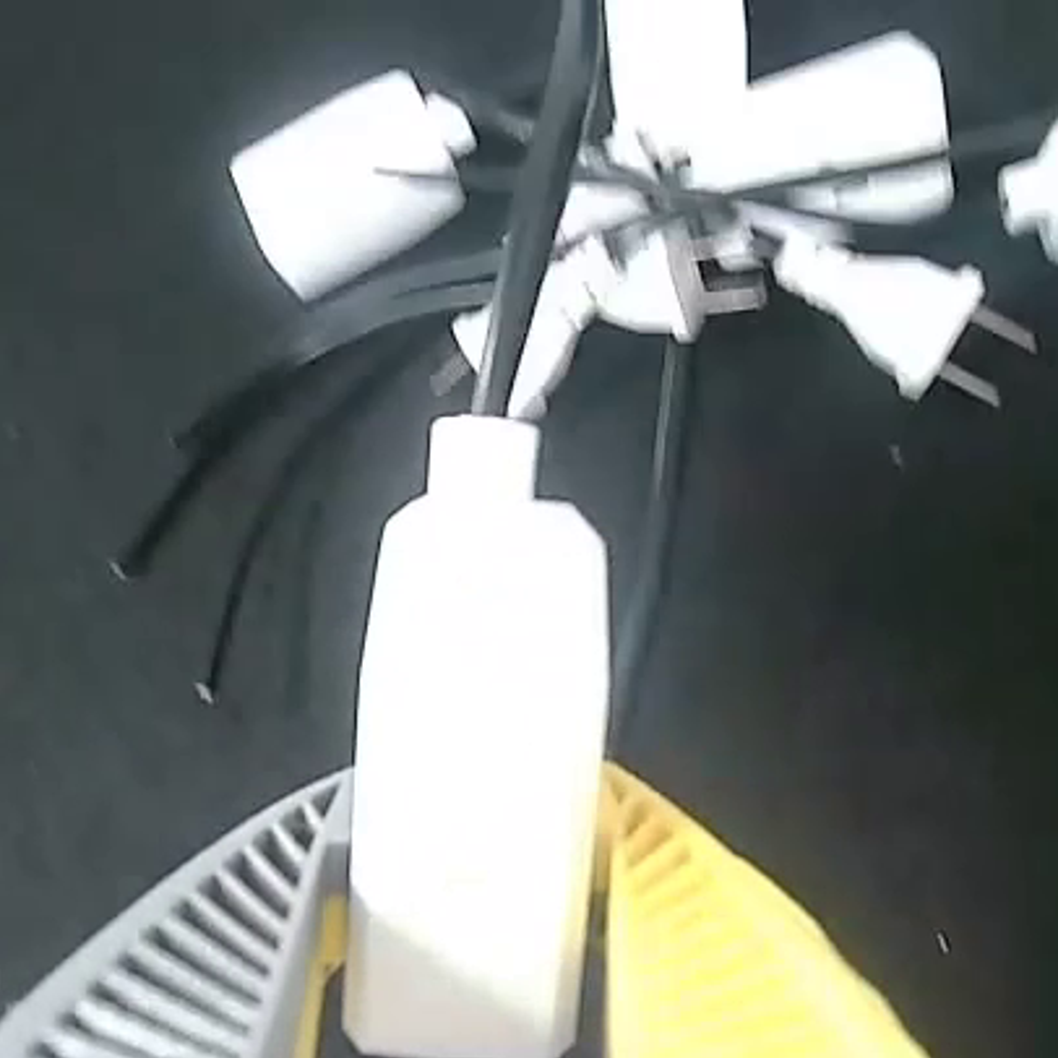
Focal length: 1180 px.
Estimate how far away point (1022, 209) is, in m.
0.235
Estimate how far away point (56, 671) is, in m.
0.287
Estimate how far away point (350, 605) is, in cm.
27.0
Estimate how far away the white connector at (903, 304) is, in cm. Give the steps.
True span ≈ 2.3 cm
Edge pixels: (891, 375), (912, 259)
Span in pixels = √((912 − 891)² + (375 − 259)²) = 118 px
Distance from the camera = focal length × true span ÷ span in pixels = 1180 × 2.3 ÷ 118 = 23.0 cm
